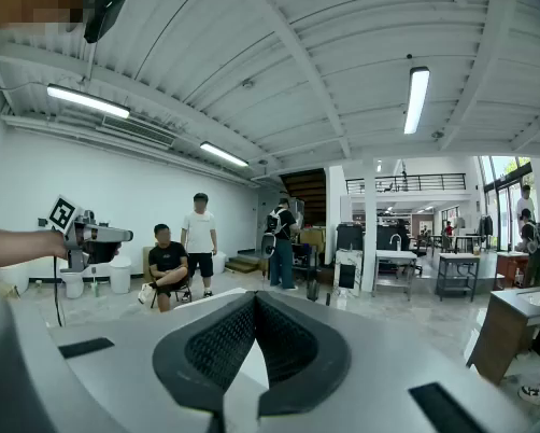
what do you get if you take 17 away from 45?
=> 45 minus 17 is 28.
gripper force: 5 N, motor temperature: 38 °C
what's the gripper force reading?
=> 5 N
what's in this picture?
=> it's a wide-angle view of a bright workshop-like room with white walls and several people in it, seen past the dark jaws of a gripper.
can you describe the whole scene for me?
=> a fisheye camera looks over a gripper into a big white room with long ceiling lights and a shiny floor. on the left a man in black sits on a chair next to a man standing in a white t-shirt, and someone with a backpack stands near the stairs. an arm with another handheld device reaches in from the left, and tables and big windows are off to the right.
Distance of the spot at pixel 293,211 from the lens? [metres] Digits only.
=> 3.91
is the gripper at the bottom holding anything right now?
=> no, there's nothing between its jaws.
